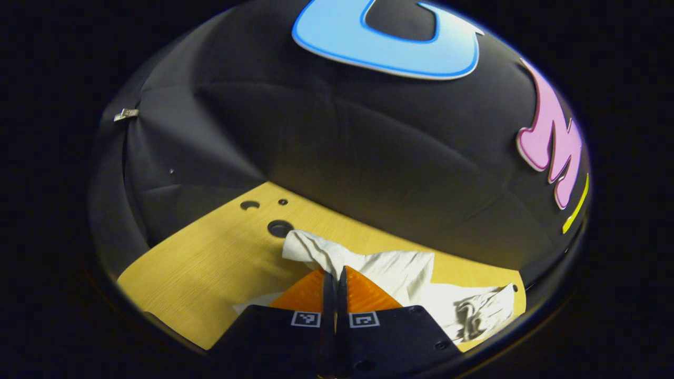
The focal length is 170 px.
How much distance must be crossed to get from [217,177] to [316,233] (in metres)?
0.32

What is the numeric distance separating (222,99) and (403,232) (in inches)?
21.19

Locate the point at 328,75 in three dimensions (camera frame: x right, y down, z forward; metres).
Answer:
(-0.012, -0.186, 0.179)

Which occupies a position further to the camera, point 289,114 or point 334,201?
point 334,201

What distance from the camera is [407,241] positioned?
37.8 cm

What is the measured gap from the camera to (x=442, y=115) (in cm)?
16.7

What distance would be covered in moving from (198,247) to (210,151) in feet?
0.92

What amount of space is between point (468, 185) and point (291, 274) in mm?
329

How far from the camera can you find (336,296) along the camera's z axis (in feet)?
0.30

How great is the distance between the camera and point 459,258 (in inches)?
14.30

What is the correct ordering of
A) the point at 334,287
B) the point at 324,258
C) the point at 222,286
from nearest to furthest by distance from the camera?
the point at 334,287 → the point at 324,258 → the point at 222,286

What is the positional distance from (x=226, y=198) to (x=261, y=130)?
255 millimetres

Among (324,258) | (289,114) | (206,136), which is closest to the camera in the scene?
(324,258)

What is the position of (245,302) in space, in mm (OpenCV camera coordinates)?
(-123, 167, 155)

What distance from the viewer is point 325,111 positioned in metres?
0.22

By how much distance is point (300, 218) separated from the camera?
0.35 m

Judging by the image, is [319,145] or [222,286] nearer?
[222,286]

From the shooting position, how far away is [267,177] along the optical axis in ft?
1.29

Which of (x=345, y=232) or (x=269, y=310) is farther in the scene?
(x=345, y=232)

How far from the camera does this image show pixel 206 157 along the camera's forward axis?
333 millimetres

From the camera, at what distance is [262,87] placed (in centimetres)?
21.5

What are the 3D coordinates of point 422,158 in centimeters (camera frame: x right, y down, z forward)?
(12.8, -6.0, 22.3)

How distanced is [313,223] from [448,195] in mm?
273
